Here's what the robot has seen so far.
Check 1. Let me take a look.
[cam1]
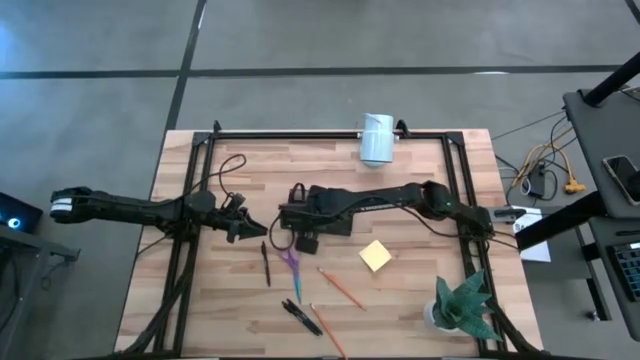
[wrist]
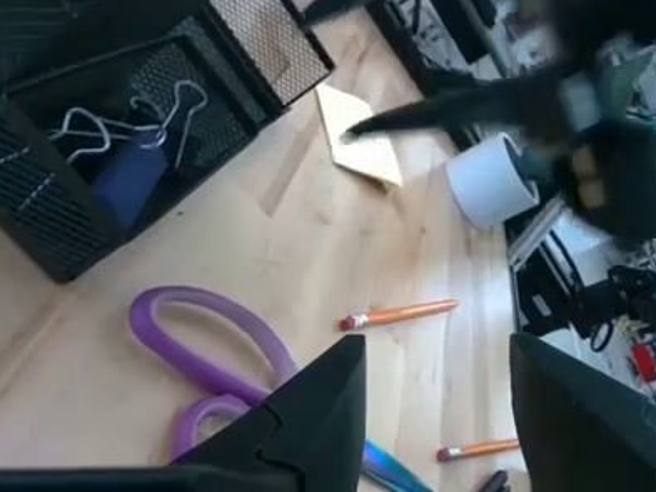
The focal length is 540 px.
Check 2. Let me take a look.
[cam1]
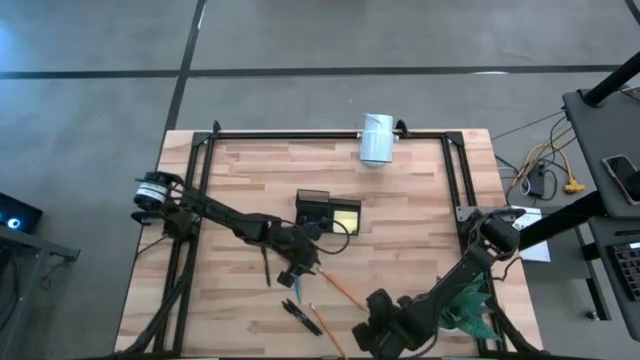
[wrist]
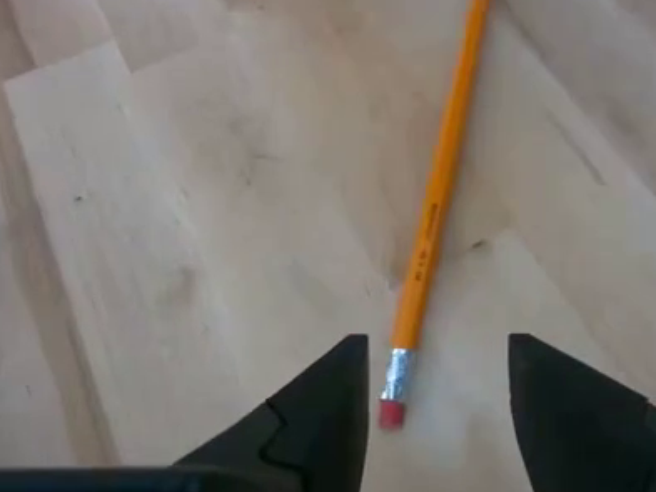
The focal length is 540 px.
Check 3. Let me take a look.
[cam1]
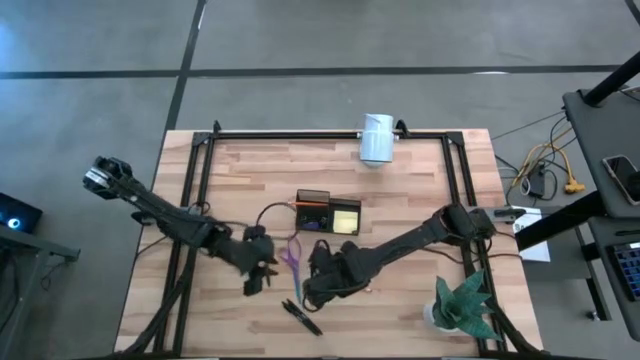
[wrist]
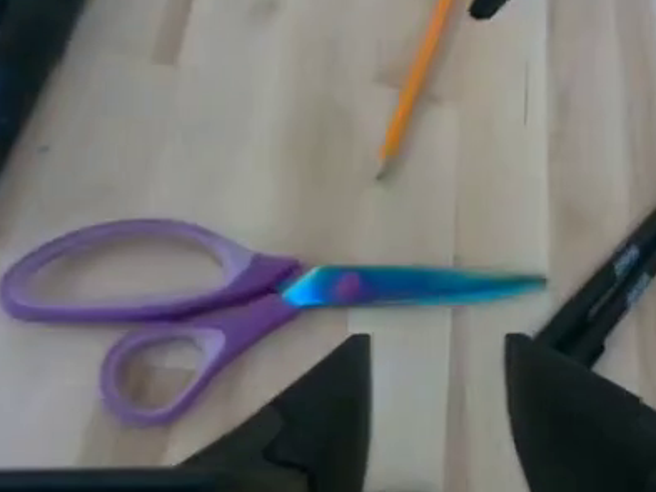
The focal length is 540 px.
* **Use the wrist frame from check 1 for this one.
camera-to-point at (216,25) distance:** 0.348 metres
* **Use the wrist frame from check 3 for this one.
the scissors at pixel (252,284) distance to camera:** 0.228 metres
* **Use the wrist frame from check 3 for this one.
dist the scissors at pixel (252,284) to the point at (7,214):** 0.099 metres
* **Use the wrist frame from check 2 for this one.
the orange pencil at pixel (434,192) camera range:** 0.169 metres
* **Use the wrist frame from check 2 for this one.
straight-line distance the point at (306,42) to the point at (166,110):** 0.057 metres
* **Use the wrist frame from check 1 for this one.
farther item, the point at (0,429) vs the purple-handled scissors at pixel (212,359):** the purple-handled scissors at pixel (212,359)
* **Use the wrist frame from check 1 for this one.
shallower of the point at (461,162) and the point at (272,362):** the point at (272,362)
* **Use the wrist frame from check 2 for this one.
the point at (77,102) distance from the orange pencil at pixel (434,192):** 0.133 metres
